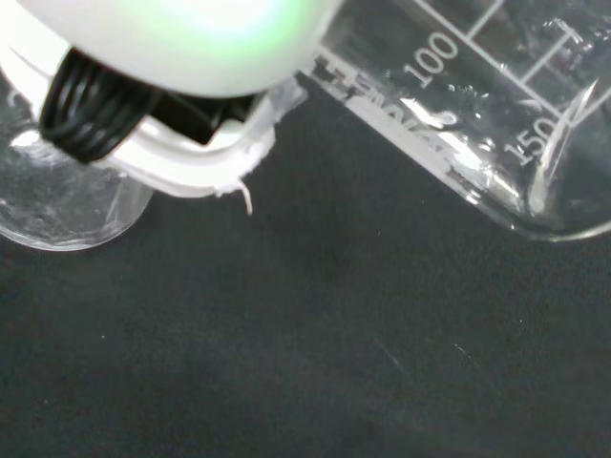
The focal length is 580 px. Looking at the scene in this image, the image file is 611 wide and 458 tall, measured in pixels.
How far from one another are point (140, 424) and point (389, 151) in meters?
0.17

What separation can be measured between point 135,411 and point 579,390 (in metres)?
0.20

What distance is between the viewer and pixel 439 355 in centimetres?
24.6

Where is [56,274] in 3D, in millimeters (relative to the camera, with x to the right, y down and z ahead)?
(-84, 15, 198)

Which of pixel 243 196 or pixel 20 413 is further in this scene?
pixel 243 196

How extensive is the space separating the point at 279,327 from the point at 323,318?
0.02 m

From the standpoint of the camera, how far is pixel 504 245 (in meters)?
0.29

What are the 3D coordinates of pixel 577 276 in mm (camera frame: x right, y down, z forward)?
(138, 24, 302)

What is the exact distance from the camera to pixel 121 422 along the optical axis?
18.6 cm

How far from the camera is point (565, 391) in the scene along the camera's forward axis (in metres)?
0.27

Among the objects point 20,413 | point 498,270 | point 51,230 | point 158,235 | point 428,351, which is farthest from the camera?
point 498,270

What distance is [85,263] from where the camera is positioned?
0.20 metres

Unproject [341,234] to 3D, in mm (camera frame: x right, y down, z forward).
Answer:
(14, 2, 253)

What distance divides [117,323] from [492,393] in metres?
0.16

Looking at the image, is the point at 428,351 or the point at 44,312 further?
the point at 428,351

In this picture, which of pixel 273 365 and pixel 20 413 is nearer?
pixel 20 413

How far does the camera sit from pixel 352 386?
0.22 metres

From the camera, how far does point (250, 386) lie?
20.8cm

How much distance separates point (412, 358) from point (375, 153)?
0.10 m

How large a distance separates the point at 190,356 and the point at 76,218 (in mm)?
61

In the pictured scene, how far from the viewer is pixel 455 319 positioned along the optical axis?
0.847 ft

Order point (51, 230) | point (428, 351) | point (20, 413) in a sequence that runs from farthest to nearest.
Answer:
point (428, 351) → point (51, 230) → point (20, 413)

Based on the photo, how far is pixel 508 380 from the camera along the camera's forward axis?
25.5cm
